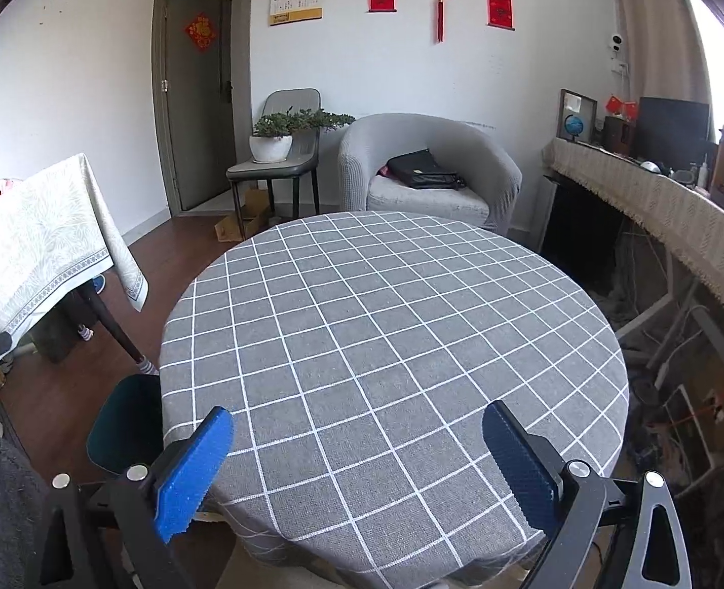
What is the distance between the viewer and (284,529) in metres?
0.127

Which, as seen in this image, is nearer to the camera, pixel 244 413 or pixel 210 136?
pixel 244 413

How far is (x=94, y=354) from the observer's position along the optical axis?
0.885 metres

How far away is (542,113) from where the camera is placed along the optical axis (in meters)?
1.267

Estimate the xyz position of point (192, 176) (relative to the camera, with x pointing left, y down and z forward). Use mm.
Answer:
(1412, -1019, 2212)

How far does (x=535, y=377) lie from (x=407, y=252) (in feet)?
0.740

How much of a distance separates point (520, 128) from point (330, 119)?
3.309 ft

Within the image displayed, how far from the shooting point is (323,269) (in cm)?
35.2

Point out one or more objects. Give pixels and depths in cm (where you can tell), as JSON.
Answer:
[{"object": "cluttered sideboard", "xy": [662, 212]}, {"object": "grey checked cloth", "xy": [393, 324], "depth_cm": 27.4}]

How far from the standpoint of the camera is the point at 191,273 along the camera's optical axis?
1.372m

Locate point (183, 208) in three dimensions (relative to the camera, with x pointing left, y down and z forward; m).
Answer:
(1.464, -0.732, 2.205)

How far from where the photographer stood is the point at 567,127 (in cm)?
121.5

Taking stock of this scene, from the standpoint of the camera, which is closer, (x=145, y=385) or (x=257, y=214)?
(x=145, y=385)

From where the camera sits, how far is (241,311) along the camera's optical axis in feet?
0.935

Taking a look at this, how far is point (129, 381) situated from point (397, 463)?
594 millimetres

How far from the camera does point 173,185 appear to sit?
203.8 centimetres

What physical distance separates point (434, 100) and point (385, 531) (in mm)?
1756

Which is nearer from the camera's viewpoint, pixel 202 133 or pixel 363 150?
pixel 363 150
